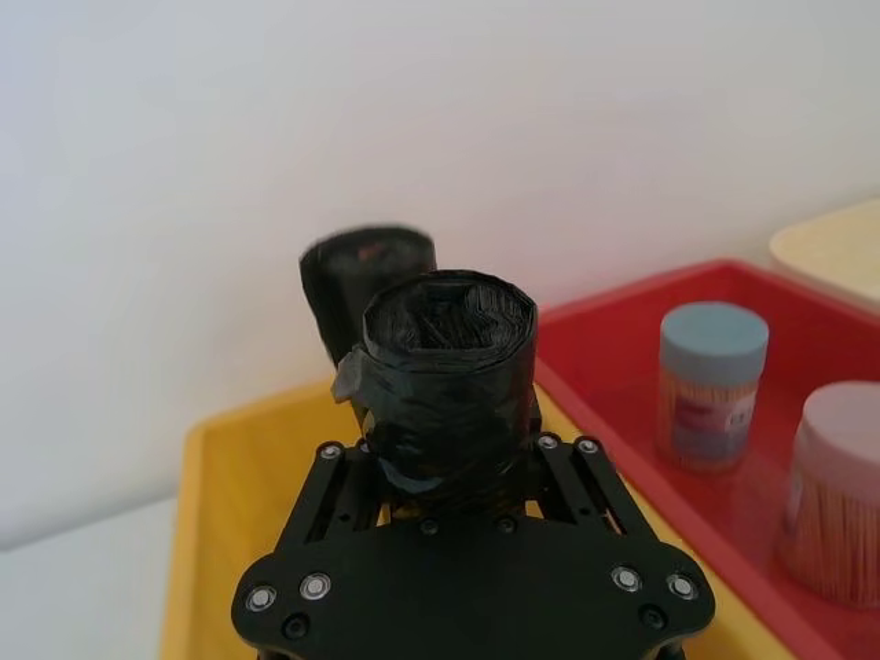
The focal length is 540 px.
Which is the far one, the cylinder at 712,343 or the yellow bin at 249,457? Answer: The yellow bin lies farther out.
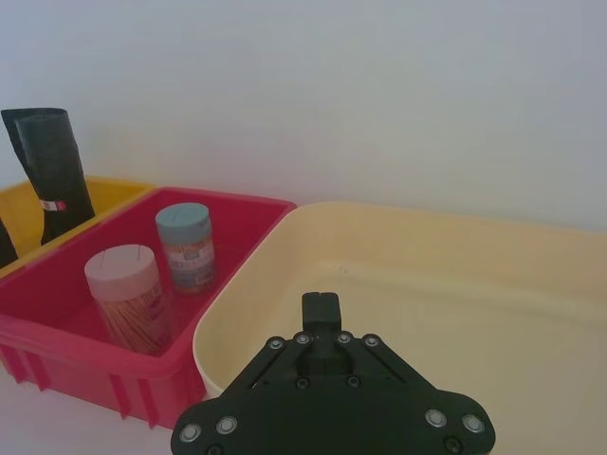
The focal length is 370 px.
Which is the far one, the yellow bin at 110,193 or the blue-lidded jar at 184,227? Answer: The yellow bin lies farther out.
